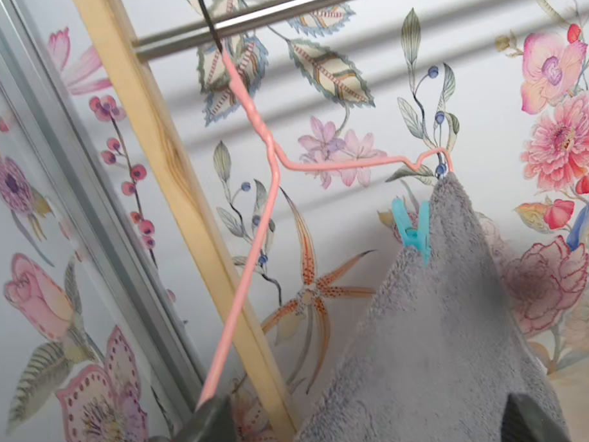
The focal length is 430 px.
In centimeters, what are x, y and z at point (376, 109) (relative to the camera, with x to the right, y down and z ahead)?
(9.0, -11.3, 44.9)

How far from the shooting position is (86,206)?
43.1 centimetres

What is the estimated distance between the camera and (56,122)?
0.40 meters

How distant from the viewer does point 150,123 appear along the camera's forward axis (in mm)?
204

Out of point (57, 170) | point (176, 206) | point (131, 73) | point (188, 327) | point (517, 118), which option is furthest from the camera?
point (188, 327)

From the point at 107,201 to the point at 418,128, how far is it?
316 millimetres

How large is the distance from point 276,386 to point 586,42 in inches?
18.67

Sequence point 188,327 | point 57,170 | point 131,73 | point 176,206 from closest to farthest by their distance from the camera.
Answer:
point 131,73, point 176,206, point 57,170, point 188,327

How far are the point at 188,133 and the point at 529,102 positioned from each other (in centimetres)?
37.7

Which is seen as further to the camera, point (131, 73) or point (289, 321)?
point (289, 321)

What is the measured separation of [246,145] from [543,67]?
13.48 inches

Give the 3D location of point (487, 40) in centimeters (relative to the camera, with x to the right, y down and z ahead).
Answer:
(20.9, -18.4, 42.7)

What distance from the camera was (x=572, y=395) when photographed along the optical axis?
0.57 metres

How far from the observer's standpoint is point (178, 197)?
0.22m

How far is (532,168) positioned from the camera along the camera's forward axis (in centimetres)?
48.6

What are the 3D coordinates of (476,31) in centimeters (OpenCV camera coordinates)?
(19.5, -19.1, 42.3)

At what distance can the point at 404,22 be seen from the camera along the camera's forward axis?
417 millimetres

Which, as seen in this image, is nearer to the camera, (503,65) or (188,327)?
(503,65)

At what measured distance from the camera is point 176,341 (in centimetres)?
49.5

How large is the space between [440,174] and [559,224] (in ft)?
0.62

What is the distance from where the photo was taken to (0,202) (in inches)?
13.84

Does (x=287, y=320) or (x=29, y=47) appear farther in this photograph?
(x=287, y=320)

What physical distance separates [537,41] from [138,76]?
0.43 metres
